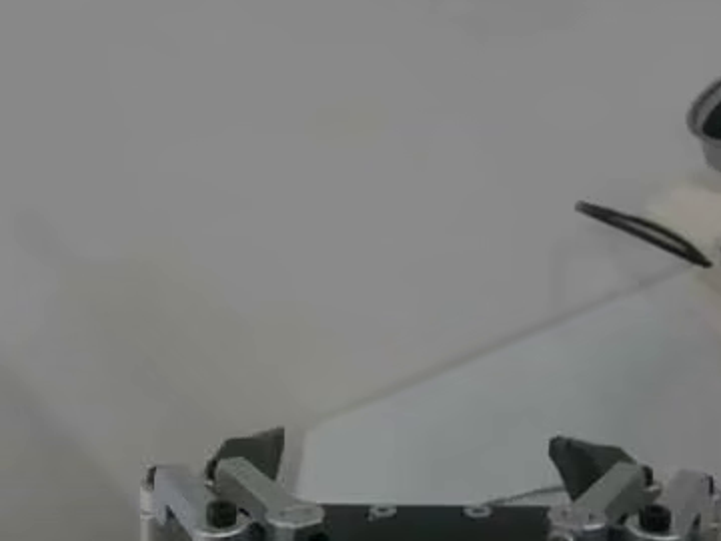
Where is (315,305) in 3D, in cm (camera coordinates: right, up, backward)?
(-4.6, -3.6, -67.9)

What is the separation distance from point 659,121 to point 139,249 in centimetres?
52.3

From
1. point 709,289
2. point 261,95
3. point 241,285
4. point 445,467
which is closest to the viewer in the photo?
point 709,289

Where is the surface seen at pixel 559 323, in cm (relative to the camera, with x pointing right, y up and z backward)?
(21.5, -5.7, -70.0)

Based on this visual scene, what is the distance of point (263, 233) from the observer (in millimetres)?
652

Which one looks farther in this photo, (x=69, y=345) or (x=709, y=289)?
(x=69, y=345)

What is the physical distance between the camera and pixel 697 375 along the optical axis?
537 mm

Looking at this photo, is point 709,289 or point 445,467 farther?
point 445,467

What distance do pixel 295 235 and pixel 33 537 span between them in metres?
0.47

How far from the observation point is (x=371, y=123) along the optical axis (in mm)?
621

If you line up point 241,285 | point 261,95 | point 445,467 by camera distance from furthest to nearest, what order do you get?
point 241,285
point 261,95
point 445,467

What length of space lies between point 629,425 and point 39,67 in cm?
59.2

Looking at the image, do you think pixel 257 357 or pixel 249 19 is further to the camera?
pixel 257 357

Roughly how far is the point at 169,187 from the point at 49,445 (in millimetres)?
324

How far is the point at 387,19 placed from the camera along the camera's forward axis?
591 millimetres

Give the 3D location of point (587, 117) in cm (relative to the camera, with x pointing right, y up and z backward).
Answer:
(21.9, 14.7, -62.7)

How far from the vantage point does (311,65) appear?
23.70 inches

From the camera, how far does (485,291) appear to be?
68.3 cm

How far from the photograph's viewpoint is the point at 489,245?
667 mm

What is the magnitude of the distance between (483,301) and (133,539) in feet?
1.61

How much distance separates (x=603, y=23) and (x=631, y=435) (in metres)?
0.37

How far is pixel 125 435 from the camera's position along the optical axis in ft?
2.37

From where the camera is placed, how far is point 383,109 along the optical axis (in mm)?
617
